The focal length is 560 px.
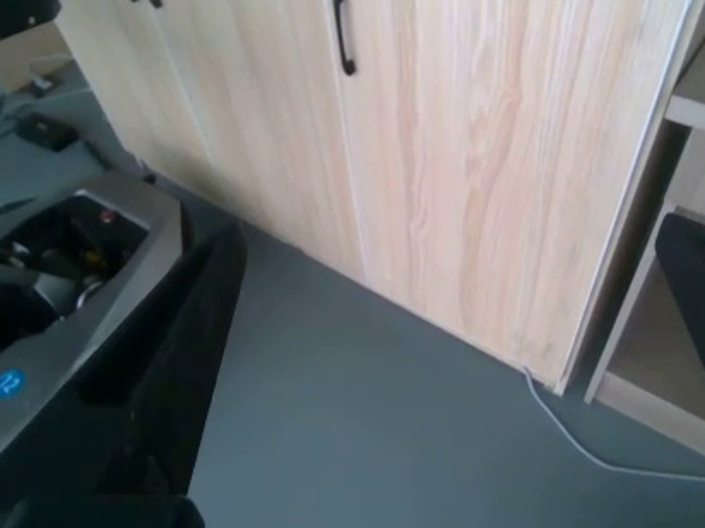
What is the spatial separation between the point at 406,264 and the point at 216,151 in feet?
1.455

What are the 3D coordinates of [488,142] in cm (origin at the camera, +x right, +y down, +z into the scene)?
(17.0, -15.0, 68.5)

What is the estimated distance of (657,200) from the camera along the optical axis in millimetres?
697

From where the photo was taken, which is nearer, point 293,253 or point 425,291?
point 425,291

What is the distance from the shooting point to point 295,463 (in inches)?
39.11

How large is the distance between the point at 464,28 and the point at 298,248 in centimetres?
74.8

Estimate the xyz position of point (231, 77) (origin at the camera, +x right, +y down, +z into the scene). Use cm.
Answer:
(-19.1, -30.1, 92.7)

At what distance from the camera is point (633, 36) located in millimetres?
499

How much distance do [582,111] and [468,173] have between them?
18.9 cm

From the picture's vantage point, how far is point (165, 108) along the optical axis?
1.138m

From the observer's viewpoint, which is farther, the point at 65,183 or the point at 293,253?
the point at 65,183

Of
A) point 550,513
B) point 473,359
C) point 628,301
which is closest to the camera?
point 628,301

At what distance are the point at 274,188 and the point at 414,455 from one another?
548mm

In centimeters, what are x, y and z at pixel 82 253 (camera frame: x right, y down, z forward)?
(-50.5, -2.0, 111.1)

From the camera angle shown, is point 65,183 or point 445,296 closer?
point 445,296

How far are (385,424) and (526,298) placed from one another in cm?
35.5

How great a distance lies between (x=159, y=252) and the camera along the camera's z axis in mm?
1042

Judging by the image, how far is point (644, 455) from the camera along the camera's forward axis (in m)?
0.934

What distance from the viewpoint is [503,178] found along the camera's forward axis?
2.321ft

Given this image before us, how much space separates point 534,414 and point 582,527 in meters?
0.194

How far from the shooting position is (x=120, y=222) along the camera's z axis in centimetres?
108.3

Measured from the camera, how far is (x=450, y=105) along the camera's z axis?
26.84 inches

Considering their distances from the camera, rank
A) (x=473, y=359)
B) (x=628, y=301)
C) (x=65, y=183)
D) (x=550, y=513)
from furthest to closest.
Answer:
(x=65, y=183) > (x=473, y=359) > (x=550, y=513) > (x=628, y=301)
